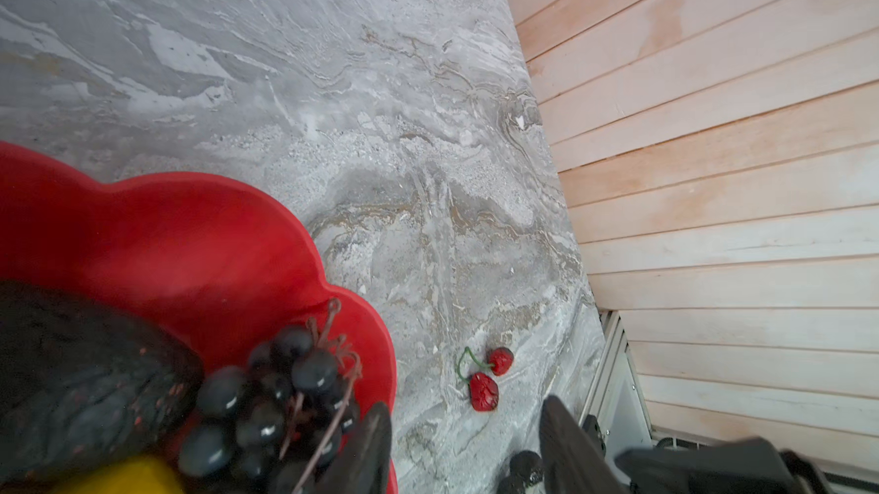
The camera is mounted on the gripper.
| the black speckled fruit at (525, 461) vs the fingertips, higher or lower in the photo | lower |
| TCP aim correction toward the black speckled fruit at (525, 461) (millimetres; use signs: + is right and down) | (63, 257) |
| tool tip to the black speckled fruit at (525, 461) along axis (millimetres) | 137 |
